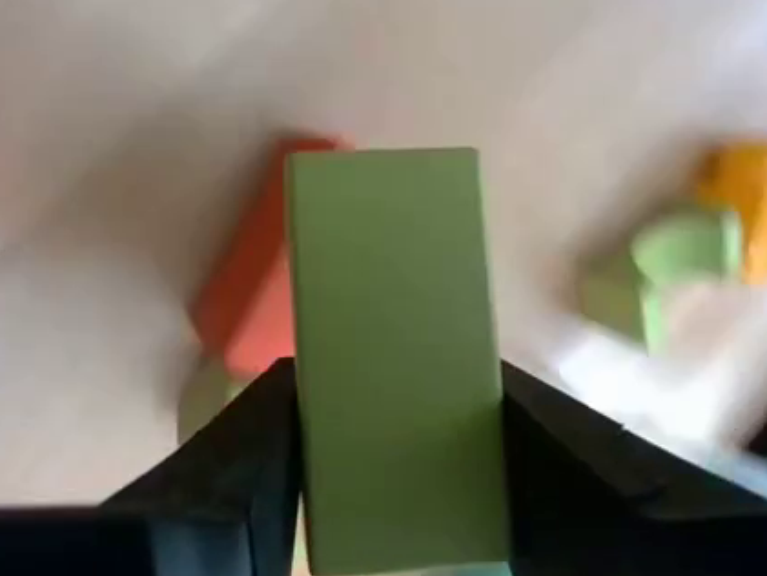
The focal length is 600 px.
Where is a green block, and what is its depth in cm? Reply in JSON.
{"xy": [401, 392], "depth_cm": 8.5}
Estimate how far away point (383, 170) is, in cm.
8.5
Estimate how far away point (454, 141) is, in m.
0.192
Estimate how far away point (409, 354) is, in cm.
8.5
